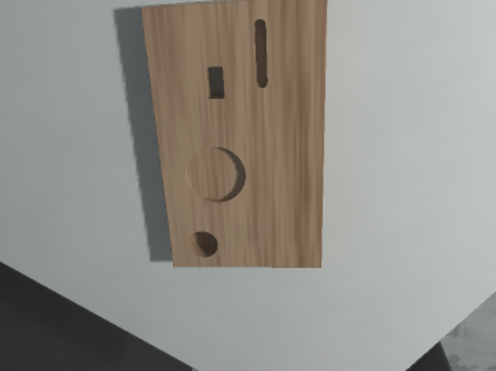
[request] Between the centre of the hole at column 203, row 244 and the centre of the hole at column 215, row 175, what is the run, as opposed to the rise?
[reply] 4.6 cm
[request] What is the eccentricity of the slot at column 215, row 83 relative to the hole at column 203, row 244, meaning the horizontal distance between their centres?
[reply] 9.7 cm
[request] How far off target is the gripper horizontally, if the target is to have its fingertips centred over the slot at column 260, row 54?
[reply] 6.2 cm
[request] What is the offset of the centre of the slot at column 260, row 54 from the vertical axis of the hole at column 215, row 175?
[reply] 7.0 cm
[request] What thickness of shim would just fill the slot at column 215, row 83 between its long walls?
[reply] 0.9 cm
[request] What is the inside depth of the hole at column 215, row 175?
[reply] 0.5 cm
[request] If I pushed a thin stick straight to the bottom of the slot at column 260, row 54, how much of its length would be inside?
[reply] 0.6 cm
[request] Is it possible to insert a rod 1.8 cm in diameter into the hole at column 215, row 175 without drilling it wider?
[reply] yes
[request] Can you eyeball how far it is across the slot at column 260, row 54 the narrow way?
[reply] 0.6 cm
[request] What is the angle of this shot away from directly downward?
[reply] 24 deg
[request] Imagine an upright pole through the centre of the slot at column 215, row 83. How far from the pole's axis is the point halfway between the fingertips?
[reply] 4.2 cm
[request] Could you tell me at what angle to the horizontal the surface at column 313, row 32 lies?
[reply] 0 deg
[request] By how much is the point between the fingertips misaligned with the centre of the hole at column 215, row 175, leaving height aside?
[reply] 0.9 cm
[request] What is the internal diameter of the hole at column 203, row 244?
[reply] 1.8 cm
